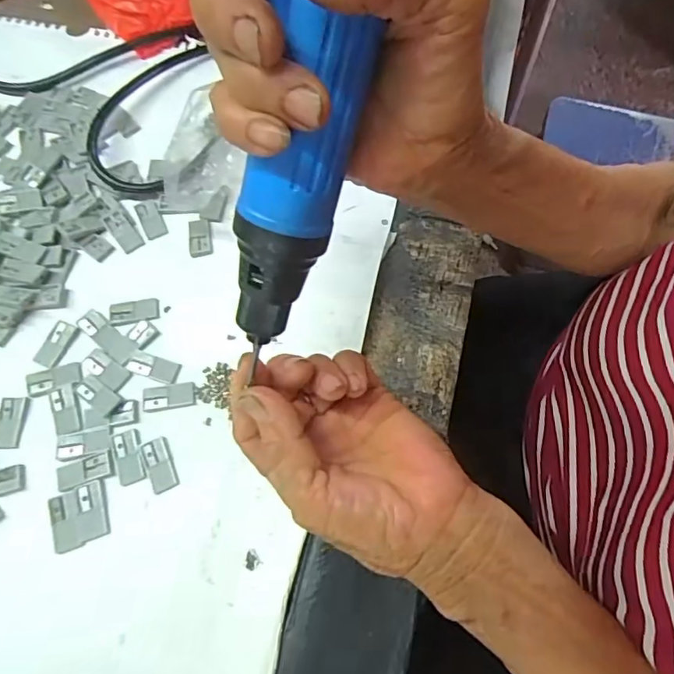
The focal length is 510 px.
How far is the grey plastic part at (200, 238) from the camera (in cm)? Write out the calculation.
Opposite edges: (198, 219), (201, 257)
True size ≈ 2.5 cm
Size in pixels = sqrt((201 - 198)^2 + (257 - 219)^2) = 38 px
Depth = focal length * true size / size in pixels = 510 * 2.5 / 38 = 33.6 cm
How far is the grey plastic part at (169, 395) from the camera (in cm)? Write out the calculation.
Opposite edges: (142, 401), (196, 392)
True size ≈ 3.1 cm
Size in pixels = sqrt((196 - 142)^2 + (401 - 392)^2) = 55 px
Depth = focal length * true size / size in pixels = 510 * 3.1 / 55 = 28.7 cm
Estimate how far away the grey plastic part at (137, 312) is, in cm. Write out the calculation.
Opposite edges: (108, 316), (159, 308)
True size ≈ 3.1 cm
Size in pixels = sqrt((159 - 108)^2 + (316 - 308)^2) = 52 px
Depth = focal length * true size / size in pixels = 510 * 3.1 / 52 = 30.4 cm
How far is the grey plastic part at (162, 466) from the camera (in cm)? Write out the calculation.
Opposite edges: (152, 440), (167, 491)
True size ≈ 2.9 cm
Size in pixels = sqrt((167 - 152)^2 + (491 - 440)^2) = 53 px
Depth = focal length * true size / size in pixels = 510 * 2.9 / 53 = 27.9 cm
